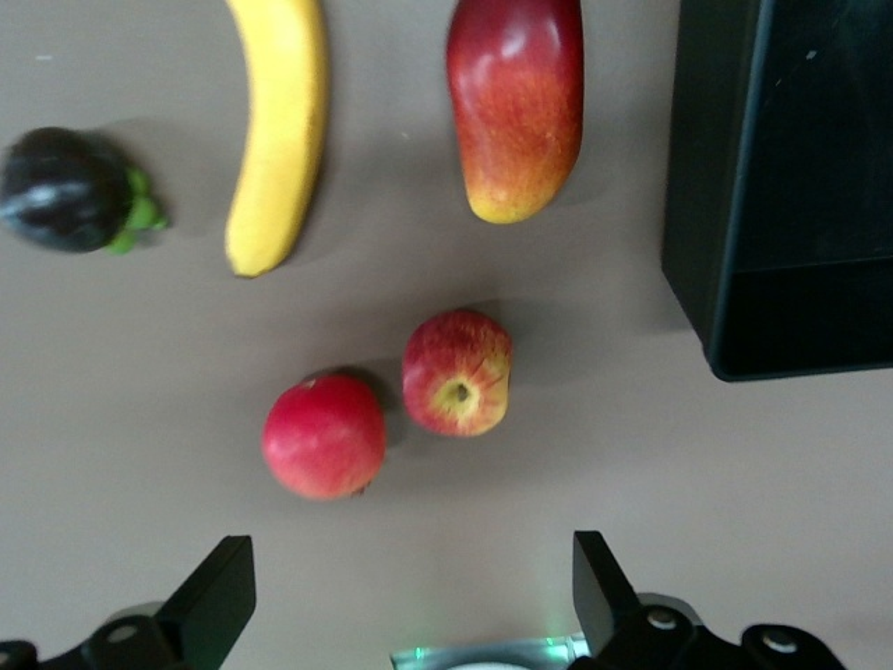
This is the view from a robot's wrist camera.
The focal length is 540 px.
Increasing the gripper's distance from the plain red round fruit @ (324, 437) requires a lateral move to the right.
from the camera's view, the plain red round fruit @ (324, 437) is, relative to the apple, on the left.
